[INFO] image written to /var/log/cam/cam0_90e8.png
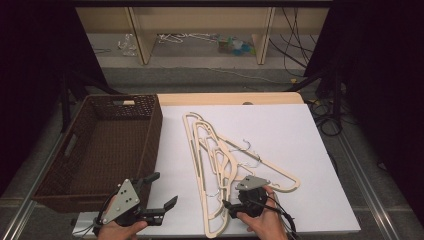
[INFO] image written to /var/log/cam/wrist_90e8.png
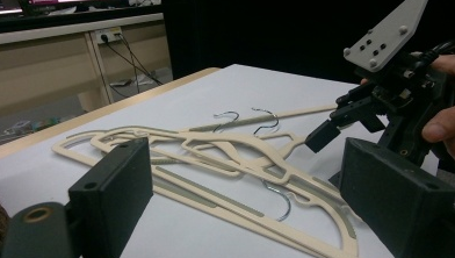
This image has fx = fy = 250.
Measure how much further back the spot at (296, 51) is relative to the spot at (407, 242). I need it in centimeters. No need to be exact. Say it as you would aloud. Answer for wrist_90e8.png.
One hundred three centimetres.

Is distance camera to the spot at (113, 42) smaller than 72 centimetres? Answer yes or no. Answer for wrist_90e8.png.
No.

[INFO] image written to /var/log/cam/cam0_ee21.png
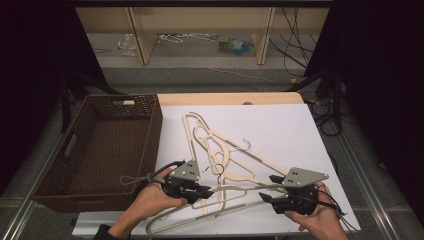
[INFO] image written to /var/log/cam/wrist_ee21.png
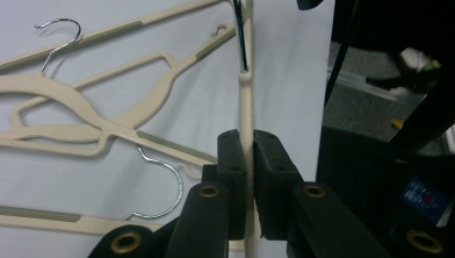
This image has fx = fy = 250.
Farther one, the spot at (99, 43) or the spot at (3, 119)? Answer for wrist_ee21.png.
The spot at (99, 43).

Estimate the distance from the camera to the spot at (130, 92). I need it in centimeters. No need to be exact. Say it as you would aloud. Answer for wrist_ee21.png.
Twenty-five centimetres.

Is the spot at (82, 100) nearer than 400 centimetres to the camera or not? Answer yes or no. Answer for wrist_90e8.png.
Yes.

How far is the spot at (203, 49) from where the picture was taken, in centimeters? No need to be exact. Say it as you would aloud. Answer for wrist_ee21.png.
Twenty-nine centimetres.

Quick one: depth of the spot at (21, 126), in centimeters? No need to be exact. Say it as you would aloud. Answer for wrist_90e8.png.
One hundred eighty-seven centimetres.

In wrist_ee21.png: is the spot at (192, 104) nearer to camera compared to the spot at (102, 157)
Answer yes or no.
No.

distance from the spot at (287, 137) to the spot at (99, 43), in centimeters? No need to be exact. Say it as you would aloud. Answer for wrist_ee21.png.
Twenty-three centimetres.

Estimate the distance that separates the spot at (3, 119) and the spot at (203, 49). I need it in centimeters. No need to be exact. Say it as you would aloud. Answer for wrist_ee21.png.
Twenty centimetres.

